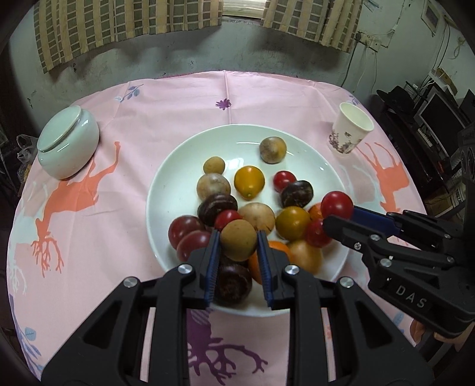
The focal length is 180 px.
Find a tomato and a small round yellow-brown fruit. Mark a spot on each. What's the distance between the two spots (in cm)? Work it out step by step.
Tomato: pixel (337, 202), depth ≈ 13.3 cm
Small round yellow-brown fruit: pixel (238, 237), depth ≈ 11.0 cm
Gap in the image plane ≈ 8.3 cm
Depth gap = 13.3 - 11.0 = 2.3 cm
Distance = sqrt(gap in the image plane^2 + depth gap^2) = sqrt(8.3^2 + 2.3^2) = 8.6 cm
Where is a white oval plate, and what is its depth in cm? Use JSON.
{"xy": [172, 197], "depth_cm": 21.8}
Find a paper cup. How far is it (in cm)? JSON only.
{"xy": [352, 125], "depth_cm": 23.7}
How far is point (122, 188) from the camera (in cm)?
22.2
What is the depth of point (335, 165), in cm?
28.8
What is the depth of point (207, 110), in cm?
31.3
